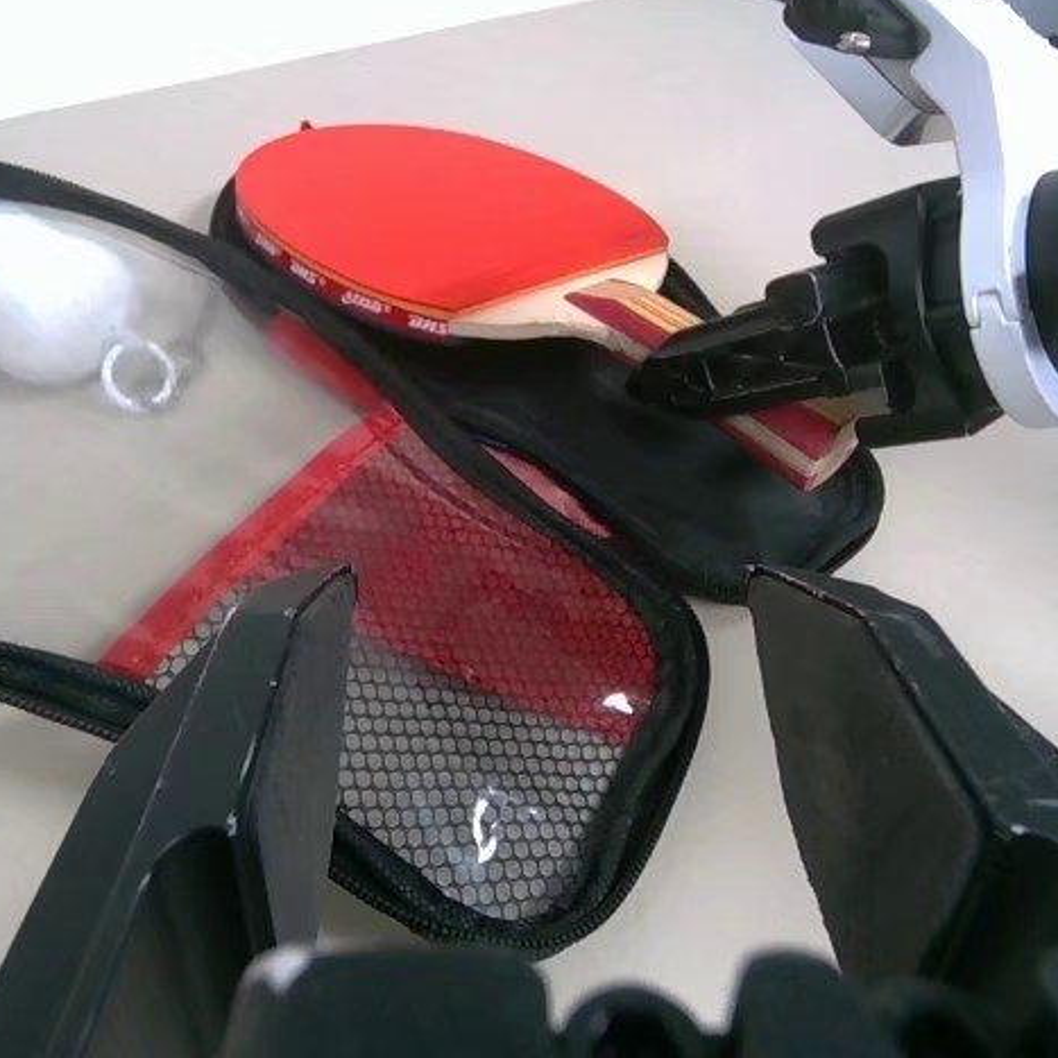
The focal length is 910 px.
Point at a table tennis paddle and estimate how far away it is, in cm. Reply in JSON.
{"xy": [397, 252], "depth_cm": 30.7}
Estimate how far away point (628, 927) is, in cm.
18.0
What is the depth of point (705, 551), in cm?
25.6
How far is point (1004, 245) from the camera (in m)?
0.186
